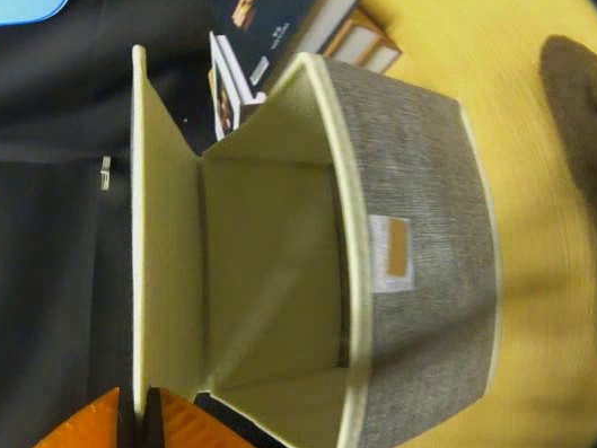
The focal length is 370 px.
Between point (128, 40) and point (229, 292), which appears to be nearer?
point (229, 292)

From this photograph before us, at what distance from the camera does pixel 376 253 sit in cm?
17.8

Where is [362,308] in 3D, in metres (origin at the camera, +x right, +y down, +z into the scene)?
(0.032, 0.043, 0.169)

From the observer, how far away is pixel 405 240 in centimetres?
19.3

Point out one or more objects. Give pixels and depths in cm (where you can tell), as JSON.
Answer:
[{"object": "grey fabric storage box", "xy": [420, 269], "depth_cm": 19.7}, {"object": "yellow table", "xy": [527, 77]}]

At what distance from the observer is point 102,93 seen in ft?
2.666

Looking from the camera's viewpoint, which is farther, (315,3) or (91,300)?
(91,300)

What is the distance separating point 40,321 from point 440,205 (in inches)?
41.66

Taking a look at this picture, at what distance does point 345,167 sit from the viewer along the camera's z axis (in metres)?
0.179

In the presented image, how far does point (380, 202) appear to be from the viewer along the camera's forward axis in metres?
0.187

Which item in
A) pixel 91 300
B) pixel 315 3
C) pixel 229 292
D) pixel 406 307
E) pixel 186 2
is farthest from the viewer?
pixel 91 300

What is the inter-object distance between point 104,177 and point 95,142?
0.137 m

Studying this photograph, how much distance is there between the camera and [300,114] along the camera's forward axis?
261 millimetres

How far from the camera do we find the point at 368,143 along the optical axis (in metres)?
0.194

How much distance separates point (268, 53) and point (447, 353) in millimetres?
327

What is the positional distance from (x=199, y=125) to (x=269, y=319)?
0.862 meters

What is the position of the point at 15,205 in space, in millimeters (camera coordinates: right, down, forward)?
(-857, -76, 894)

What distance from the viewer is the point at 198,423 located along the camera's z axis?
102 mm
